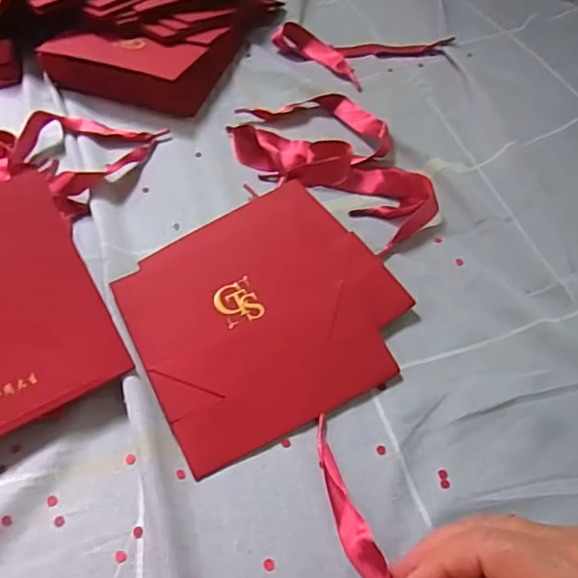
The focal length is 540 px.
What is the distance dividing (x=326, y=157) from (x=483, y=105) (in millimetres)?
180

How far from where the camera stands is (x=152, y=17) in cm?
53.0

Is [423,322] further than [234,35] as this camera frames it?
No

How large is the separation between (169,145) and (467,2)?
16.43 inches

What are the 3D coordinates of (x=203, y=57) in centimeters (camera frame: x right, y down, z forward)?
(-8.0, -21.7, 51.0)

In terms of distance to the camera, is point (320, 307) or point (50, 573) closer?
point (50, 573)

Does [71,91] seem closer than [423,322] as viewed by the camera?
No

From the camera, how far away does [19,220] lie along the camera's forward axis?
33.2 cm

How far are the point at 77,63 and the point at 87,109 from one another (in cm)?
4.6

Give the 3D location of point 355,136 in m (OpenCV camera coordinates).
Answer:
(0.060, -0.136, 0.484)

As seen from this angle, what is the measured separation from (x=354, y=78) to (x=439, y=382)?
1.108ft

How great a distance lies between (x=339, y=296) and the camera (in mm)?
355

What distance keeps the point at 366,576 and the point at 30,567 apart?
0.554ft

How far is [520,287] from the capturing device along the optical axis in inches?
15.61

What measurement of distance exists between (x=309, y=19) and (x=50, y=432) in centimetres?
53.4

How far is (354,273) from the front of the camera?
36.8 cm

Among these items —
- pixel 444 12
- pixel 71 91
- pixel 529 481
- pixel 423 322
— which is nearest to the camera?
pixel 529 481

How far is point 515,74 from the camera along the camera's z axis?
558 millimetres

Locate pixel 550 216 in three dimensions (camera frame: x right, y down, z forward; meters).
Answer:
(0.208, -0.058, 0.433)

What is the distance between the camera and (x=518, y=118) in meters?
0.502

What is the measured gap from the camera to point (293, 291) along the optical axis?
0.357 m

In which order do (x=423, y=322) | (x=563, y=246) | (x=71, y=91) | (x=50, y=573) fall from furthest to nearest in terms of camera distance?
(x=71, y=91) > (x=563, y=246) > (x=423, y=322) > (x=50, y=573)

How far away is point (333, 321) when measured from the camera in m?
0.346
